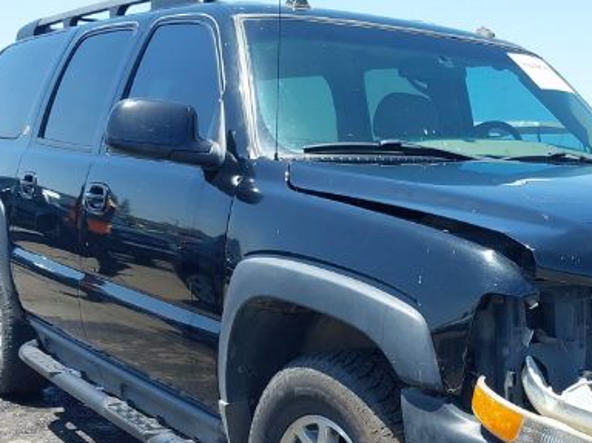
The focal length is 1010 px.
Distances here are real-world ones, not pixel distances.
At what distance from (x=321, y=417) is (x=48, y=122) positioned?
2.89 metres

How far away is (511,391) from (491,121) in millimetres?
1925

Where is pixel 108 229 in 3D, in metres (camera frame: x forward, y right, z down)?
(4.38, -0.78, 0.04)

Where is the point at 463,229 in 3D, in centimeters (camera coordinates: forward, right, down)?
(264, 44, 2)

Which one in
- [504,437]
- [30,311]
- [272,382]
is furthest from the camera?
[30,311]

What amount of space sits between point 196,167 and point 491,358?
1.63 m

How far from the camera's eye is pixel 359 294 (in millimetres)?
2793

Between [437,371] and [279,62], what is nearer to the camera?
[437,371]

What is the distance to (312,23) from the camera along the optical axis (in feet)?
13.6

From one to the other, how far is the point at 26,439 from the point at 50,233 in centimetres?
126

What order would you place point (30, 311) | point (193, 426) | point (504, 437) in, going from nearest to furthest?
point (504, 437) < point (193, 426) < point (30, 311)

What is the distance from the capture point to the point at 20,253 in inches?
218

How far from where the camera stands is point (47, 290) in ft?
17.1

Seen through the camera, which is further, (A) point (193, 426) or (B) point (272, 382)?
(A) point (193, 426)

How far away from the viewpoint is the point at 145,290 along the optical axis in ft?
13.5

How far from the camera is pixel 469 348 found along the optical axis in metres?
2.52

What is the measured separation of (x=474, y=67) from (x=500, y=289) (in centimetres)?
217

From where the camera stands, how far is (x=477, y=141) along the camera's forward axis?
391 centimetres

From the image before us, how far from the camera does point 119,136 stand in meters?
3.67

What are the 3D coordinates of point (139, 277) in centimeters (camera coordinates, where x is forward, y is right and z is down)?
(412, -62, 23)

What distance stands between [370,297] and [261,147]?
98 cm

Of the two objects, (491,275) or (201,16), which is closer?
(491,275)

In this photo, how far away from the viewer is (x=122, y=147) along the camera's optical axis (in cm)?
370
